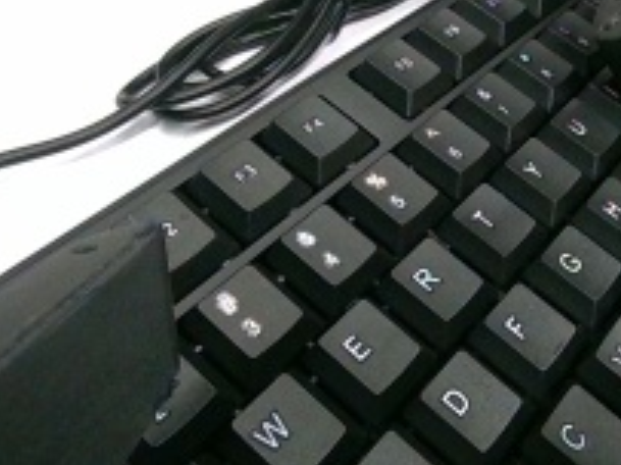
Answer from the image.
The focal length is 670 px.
- Which is nearest the camera out of the point at [117, 53] and the keyboard at [463, 295]? Tell me briefly.
- Should be the keyboard at [463, 295].
- If I'm looking through this camera, how far away is the point at [607, 221]? Give it in inches. Tell me briefly.
- 5.2in or so.
- does the camera sit more than 10in from the point at [59, 230]
Write 1 for yes and 0 for no.
- 0
- the depth at the point at [598, 282]? Give it in inches. Answer in a sentence.
- The depth is 4.9in.
- From the camera's point of view, is the point at [567, 319] or the point at [307, 99] farther away? Answer in a sentence.
- The point at [307, 99] is farther.
- need distance the keyboard at [463, 295] to the point at [117, 53]
Give it in inches. Tell me briefly.
- About 4.5in.
- What's the camera's distance to the point at [414, 26]? Give it in inches. Tell me briefly.
- 6.6in or so.
- How far off is the point at [414, 26] from the point at [307, 99]? Give it in inches. Tell me briefly.
- Roughly 1.7in in a straight line.
